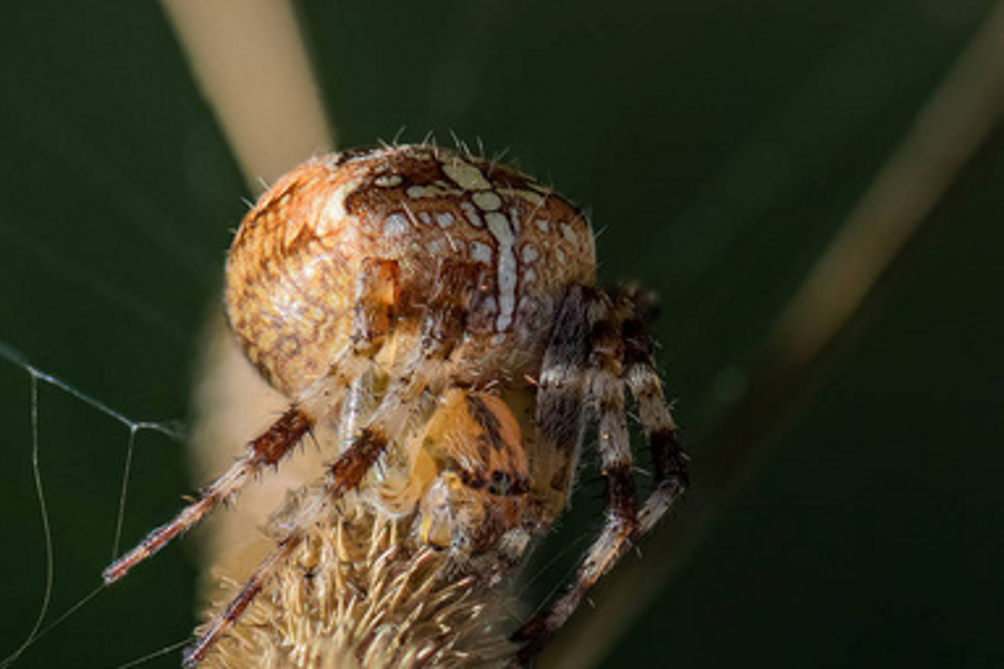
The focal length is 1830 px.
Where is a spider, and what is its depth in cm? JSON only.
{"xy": [441, 365], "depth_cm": 4.6}
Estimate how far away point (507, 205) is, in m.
0.048
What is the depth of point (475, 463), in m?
0.045
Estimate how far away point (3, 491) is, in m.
0.061
